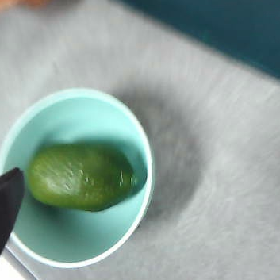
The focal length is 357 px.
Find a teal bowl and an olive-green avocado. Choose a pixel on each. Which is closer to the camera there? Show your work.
Teal bowl: at (70, 121), depth ≈ 29.0 cm
Olive-green avocado: at (82, 178), depth ≈ 24.9 cm
Comparison: 24.9 < 29.0
Answer: olive-green avocado
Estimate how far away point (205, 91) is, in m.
0.29
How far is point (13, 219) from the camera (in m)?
0.12
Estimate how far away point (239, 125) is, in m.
0.28
